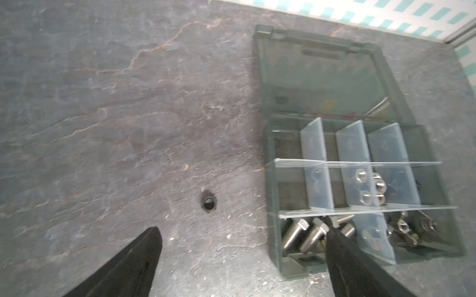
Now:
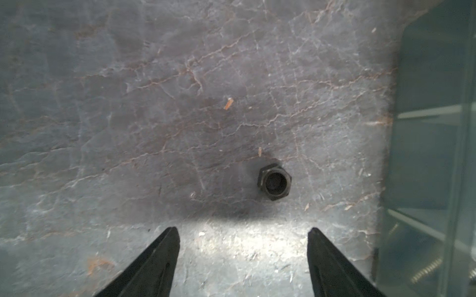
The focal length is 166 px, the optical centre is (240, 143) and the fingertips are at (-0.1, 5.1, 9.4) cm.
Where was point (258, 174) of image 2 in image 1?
[201, 201]
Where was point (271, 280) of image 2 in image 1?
[212, 263]
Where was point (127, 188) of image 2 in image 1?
[131, 217]
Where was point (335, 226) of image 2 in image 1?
[245, 225]
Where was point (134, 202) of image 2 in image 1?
[135, 224]
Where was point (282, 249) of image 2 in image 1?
[217, 243]
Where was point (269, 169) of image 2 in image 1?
[205, 197]
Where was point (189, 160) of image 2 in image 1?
[165, 198]
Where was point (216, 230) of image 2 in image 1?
[180, 235]
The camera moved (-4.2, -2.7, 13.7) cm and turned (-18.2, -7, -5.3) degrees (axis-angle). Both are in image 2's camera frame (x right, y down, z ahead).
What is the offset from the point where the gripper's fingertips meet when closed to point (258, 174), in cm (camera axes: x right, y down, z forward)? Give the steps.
In image 1: (201, 201)
Lens distortion: small
With the camera's turn undone = (201, 201) rotated by (18.2, 7, 5.3) degrees = (221, 143)
Shift in x = 221 − 258 = -37 px
Pixels from centre = 221 − 240 = -19 px
Depth = (focal length × move right − pixels from centre × move ahead) / shift = (166 × (-4.2) − (-19) × 13.7) / (-37) = (-697.2 − (-260.3)) / (-37) = -436.9 / (-37) = 11.8 cm
Right of the camera ≈ 1.2 cm
Down from the camera ≈ 2.0 cm
From the fingertips = (right, down, depth) − fingertips = (1.2, 2.0, 11.8) − (-0.1, 5.1, 9.4) = (1.3, -3.1, 2.4) cm
Between the fingers? no
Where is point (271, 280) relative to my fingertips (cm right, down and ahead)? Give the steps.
In image 1: (212, 263)
Lens distortion: small
With the camera's turn undone = (212, 263) rotated by (18.2, 7, 5.3) degrees = (228, 193)
Shift in y = 193 − 280 = -87 px
Pixels from centre = 193 − 143 = 50 px
Depth = (focal length × move down − pixels from centre × move ahead) / shift = (166 × (-2.7) − 50 × 13.7) / (-87) = (-448.2 − 685) / (-87) = -1133.2 / (-87) = 13.0 cm
Right of the camera ≈ 2.4 cm
Down from the camera ≈ 10.1 cm
From the fingertips = (right, down, depth) − fingertips = (2.4, 10.1, 13.0) − (-0.1, 5.1, 9.4) = (2.5, 5.0, 3.6) cm
Between the fingers? no
